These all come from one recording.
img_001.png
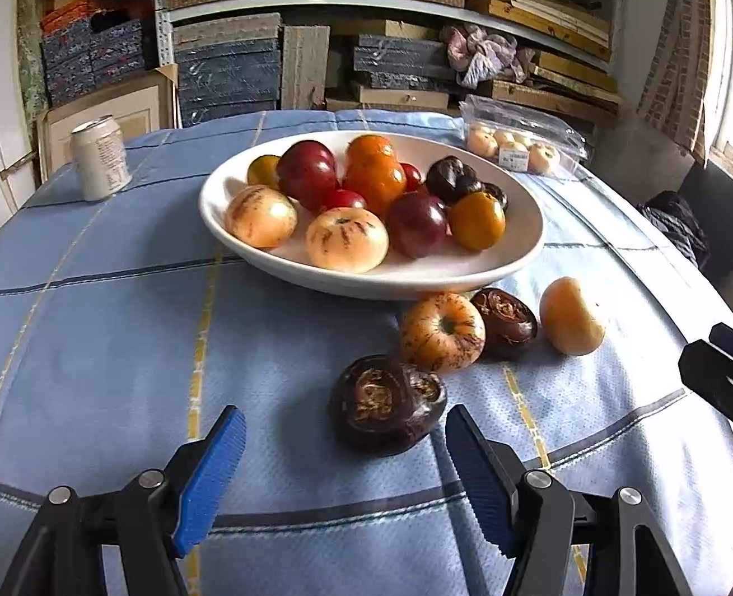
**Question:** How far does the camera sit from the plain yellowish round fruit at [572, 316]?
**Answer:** 161 millimetres

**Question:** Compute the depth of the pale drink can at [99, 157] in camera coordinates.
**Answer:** 258 millimetres

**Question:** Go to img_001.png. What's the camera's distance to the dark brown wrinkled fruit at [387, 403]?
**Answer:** 128 millimetres

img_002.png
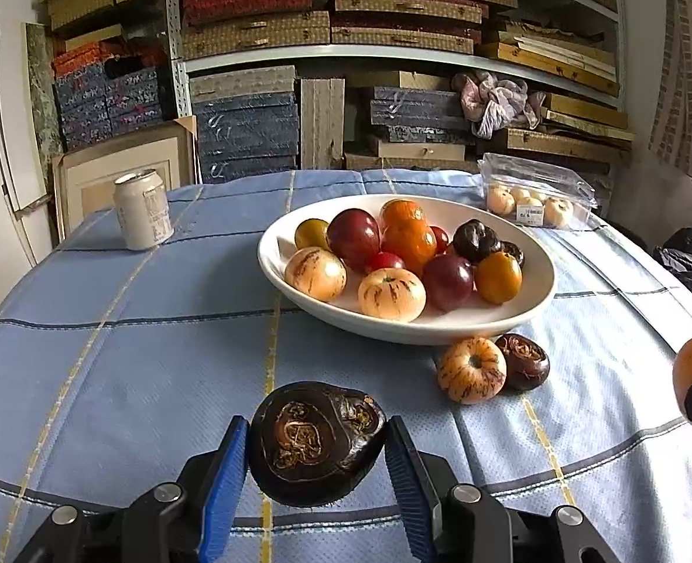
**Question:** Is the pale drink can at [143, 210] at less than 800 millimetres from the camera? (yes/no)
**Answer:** Yes

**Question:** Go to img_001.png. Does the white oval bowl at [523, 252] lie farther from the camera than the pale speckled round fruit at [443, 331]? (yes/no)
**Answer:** Yes

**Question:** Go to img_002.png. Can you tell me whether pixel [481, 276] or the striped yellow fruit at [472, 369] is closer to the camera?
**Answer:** The striped yellow fruit at [472, 369]

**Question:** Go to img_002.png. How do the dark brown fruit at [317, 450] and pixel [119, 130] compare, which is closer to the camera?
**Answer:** The dark brown fruit at [317, 450]

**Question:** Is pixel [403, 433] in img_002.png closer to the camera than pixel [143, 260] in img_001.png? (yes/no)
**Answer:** Yes

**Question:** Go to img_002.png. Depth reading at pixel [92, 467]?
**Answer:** 147 millimetres

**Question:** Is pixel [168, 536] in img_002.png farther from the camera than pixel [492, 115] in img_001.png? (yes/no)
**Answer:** No

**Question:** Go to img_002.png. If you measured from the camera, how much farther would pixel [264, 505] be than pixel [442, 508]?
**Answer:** 73 millimetres

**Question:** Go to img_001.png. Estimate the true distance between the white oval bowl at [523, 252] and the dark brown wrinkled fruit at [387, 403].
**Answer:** 131 millimetres

